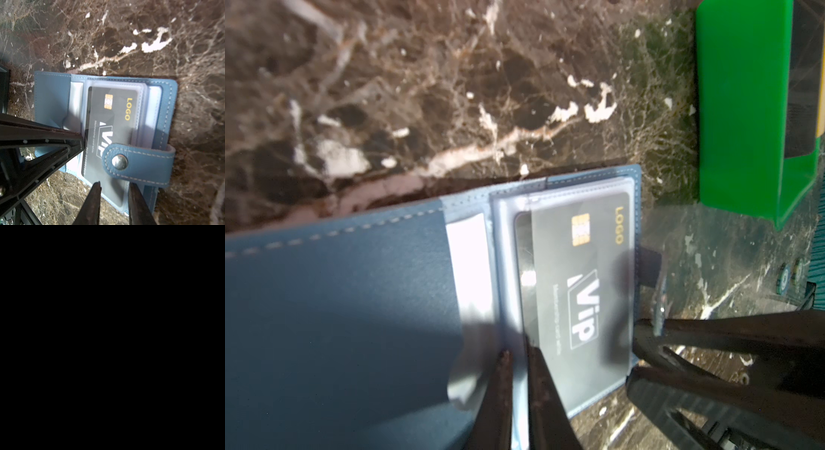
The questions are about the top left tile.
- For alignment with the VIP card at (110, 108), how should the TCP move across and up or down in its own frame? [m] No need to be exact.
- left: 0.00 m; up: 0.05 m
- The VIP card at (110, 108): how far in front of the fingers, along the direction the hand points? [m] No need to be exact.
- 0.03 m
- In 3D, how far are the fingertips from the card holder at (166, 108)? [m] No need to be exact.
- 0.07 m
